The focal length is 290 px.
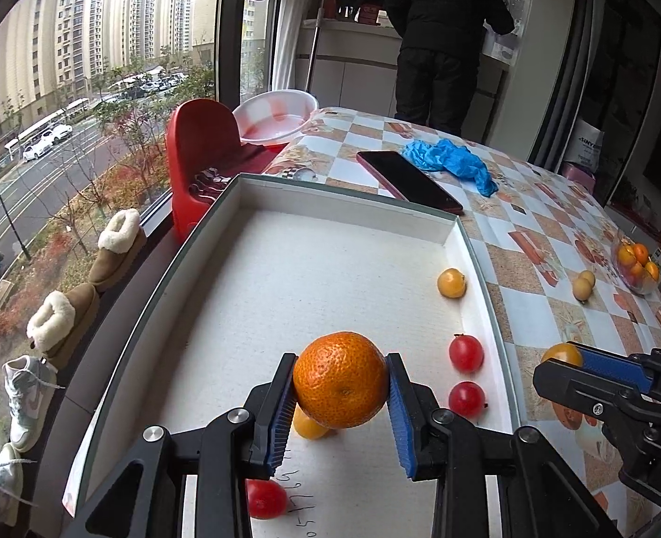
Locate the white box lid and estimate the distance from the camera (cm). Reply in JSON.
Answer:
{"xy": [346, 197], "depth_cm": 25.4}

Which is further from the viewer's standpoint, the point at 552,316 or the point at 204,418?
the point at 552,316

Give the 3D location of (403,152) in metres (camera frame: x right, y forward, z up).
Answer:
(0.118, 0.439, 0.194)

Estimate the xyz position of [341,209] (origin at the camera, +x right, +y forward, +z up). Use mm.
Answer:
(10, 262, 55)

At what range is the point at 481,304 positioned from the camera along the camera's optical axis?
18.4cm

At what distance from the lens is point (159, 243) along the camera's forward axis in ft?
2.788

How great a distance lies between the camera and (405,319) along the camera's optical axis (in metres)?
0.196

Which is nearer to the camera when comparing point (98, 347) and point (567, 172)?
point (98, 347)

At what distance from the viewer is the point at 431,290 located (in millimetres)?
220

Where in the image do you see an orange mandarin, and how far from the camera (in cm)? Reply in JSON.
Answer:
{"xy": [340, 379], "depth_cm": 9.1}

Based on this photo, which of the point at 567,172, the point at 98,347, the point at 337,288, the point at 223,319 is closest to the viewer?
the point at 223,319

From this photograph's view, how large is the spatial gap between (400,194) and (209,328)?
25.3cm

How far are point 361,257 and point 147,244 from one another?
0.824 m

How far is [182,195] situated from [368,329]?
792mm

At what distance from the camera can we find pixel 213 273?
0.203m

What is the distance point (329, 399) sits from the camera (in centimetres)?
9.0

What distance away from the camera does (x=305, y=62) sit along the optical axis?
1296 mm

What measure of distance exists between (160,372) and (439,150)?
18.60 inches

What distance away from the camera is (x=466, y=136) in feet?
4.716
